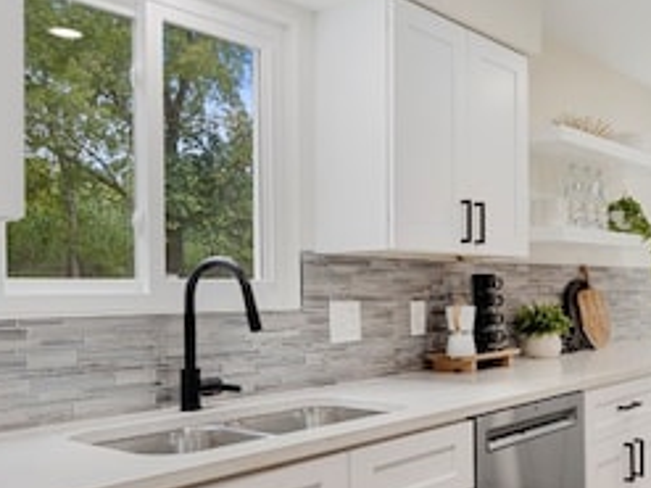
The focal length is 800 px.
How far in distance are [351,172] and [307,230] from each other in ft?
0.82

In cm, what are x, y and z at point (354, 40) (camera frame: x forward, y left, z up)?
(260, -11, 64)

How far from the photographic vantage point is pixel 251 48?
2654 millimetres

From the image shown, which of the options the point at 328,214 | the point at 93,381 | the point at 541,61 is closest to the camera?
the point at 93,381

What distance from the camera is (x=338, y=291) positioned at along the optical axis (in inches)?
109

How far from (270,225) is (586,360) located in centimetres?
149

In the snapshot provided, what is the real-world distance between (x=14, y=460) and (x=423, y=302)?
1.70 metres

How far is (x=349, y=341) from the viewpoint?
2.77m

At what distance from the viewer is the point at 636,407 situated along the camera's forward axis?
282 cm

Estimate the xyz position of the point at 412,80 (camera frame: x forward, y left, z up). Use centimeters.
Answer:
(257, -29, 52)

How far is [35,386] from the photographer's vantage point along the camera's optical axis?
2.03m

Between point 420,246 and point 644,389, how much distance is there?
1.11 metres

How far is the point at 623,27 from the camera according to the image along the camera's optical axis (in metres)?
3.64

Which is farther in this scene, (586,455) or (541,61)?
(541,61)

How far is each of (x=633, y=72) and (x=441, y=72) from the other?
2244mm

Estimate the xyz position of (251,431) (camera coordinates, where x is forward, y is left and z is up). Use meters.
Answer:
(2.15, 0.18, -0.49)

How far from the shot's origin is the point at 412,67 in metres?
2.57

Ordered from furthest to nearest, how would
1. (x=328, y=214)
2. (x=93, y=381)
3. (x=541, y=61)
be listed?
(x=541, y=61), (x=328, y=214), (x=93, y=381)

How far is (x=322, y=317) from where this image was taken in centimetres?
270

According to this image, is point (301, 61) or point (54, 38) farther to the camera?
point (301, 61)

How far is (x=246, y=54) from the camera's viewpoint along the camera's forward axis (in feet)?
8.69

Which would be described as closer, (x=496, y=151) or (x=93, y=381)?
(x=93, y=381)

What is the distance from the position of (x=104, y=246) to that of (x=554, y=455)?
1.42 m
